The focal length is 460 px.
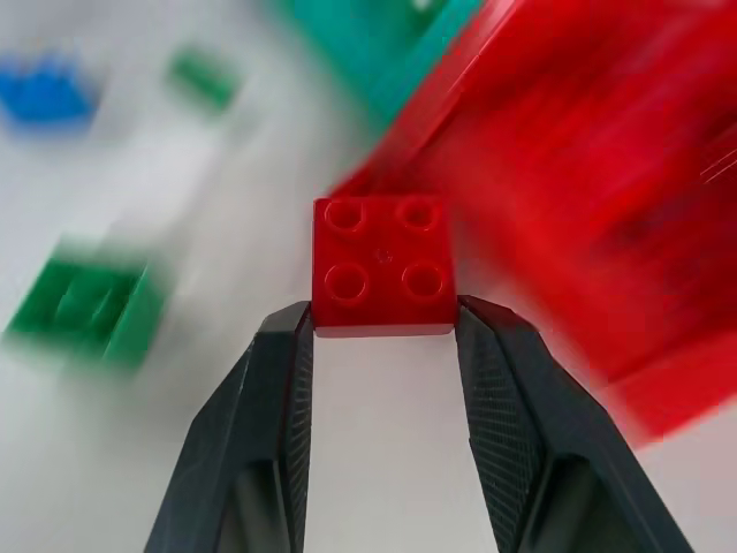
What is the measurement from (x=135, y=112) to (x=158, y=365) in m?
0.13

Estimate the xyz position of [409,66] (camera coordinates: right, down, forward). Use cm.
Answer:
(1.5, -6.7, 14.5)

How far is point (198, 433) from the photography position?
6.3cm

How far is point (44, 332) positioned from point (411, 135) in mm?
130

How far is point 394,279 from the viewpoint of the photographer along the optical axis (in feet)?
0.32

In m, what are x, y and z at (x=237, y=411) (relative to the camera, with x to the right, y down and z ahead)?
(-0.018, 0.019, 0.064)

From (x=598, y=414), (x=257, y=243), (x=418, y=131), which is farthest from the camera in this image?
(x=257, y=243)

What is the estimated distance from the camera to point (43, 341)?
138mm

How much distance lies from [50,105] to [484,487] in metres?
0.23

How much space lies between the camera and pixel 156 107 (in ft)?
0.71

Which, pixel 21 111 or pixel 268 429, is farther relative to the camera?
pixel 21 111

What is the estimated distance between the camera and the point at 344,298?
0.10m

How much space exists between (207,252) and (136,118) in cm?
8.4

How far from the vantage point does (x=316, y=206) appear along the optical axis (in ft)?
0.34

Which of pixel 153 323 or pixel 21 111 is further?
pixel 21 111

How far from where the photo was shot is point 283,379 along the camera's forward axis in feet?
0.22

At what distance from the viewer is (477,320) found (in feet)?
0.27
